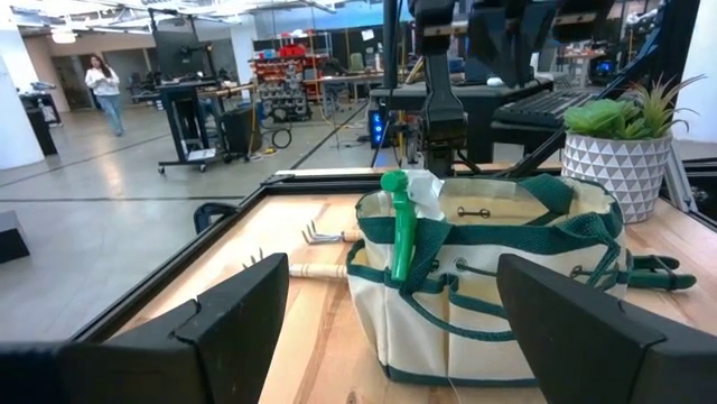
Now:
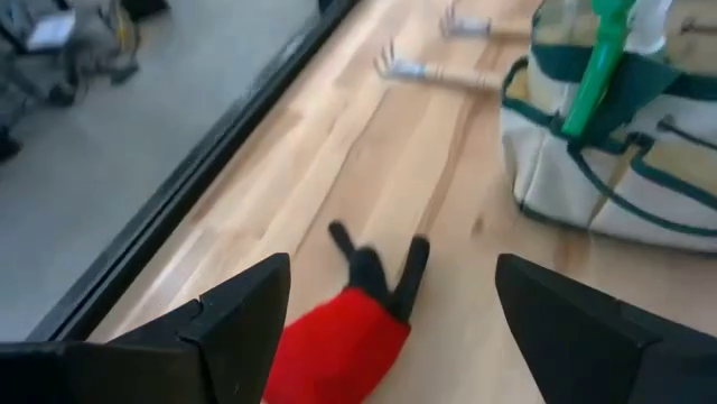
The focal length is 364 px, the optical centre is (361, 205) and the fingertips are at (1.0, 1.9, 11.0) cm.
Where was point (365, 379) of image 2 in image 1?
out of view
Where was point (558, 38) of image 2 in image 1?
[375, 215]
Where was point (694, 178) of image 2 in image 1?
[494, 300]
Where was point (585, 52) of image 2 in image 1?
[391, 220]
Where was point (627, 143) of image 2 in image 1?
[442, 283]
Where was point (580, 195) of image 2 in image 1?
[428, 338]
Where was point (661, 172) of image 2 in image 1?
[472, 300]
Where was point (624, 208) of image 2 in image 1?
[460, 334]
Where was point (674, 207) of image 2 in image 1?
[494, 329]
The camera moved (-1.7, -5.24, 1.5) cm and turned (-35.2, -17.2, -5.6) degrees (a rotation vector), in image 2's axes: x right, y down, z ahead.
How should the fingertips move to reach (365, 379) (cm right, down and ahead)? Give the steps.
Match in image 1: out of view, so can't triangulate
Estimated depth ≈ 22.2 cm
Right of the camera = (x − centre x) × depth ÷ focal length = (365 − 361) × 22.2 ÷ 364 = 0.2 cm
Down from the camera = (y − centre y) × depth ÷ focal length = (379 − 205) × 22.2 ÷ 364 = 10.6 cm
Offset = (right, down, depth) − fingertips = (0.2, 10.6, 22.2) − (1.0, 1.9, 11.0) = (-0.8, 8.7, 11.2) cm
Between the fingers? no
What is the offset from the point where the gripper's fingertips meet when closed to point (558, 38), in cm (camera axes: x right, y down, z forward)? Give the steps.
Match in image 1: (375, 215)
Lens distortion: small
Corrected for the turn = (375, 215) rotated by (35.2, 17.2, 5.6) degrees = (520, -39)
Shift in y = -39 − 38 = -77 px
Pixels from centre = -39 − 205 = -244 px
Depth = (focal length × move down − pixels from centre × move ahead) ÷ shift = (364 × (-5.24) − (-244) × 1.5) ÷ (-77) = (-1907.36 − (-366)) ÷ (-77) = -1541.36 ÷ (-77) = 20.0 cm
Right of the camera = (x − centre x) × depth ÷ focal length = (558 − 361) × 20.0 ÷ 364 = 10.8 cm
Down from the camera = (y − centre y) × depth ÷ focal length = (38 − 205) × 20.0 ÷ 364 = -9.2 cm
Offset = (right, down, depth) − fingertips = (10.8, -9.2, 20.0) − (1.0, 1.9, 11.0) = (9.8, -11.1, 9.0) cm
Between the fingers? no
